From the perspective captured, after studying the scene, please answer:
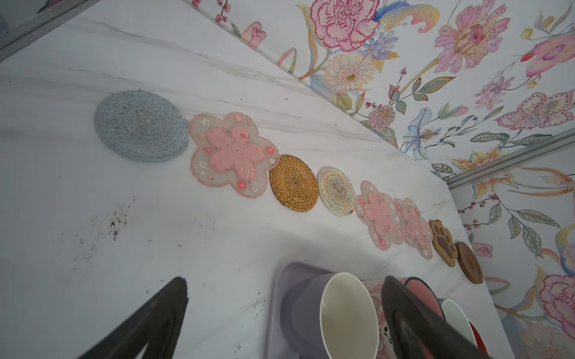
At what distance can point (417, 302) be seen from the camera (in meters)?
0.075

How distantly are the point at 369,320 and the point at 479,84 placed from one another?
67.2 cm

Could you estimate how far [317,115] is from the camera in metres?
0.521

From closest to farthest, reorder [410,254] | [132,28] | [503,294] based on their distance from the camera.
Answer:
[132,28] → [410,254] → [503,294]

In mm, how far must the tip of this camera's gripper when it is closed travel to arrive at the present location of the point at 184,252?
190

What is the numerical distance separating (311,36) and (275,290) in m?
0.531

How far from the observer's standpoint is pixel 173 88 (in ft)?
1.072

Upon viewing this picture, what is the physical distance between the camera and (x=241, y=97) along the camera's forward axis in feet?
1.313

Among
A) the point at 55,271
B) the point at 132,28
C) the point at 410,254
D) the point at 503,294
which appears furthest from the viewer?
the point at 503,294

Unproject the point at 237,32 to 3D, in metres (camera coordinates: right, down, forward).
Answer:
(-0.120, -0.337, 0.511)

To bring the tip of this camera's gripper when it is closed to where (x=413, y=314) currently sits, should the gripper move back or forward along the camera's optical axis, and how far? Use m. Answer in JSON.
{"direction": "back", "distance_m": 0.021}

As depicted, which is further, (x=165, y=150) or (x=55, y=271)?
(x=165, y=150)

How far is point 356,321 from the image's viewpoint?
246 mm

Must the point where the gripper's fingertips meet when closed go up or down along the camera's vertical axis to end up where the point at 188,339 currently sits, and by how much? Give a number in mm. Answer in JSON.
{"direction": "down", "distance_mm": 108}

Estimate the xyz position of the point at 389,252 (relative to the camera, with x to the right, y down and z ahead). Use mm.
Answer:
(229, 159, 440)

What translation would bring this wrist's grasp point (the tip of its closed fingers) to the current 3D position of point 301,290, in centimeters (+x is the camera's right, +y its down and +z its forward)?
(2.2, 8.7, 16.2)

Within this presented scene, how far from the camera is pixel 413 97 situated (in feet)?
2.003

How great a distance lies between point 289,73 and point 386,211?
0.436 metres

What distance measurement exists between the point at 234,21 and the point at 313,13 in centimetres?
19.2

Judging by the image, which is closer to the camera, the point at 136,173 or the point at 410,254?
the point at 136,173

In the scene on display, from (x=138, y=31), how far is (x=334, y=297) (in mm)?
494

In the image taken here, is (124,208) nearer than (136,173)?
Yes

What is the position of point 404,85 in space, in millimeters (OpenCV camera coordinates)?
(345, -242, 583)

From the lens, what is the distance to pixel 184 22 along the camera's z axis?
1.330ft

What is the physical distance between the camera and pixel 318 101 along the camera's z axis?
554 millimetres

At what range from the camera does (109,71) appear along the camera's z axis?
0.283 metres

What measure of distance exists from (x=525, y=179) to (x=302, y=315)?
920 mm
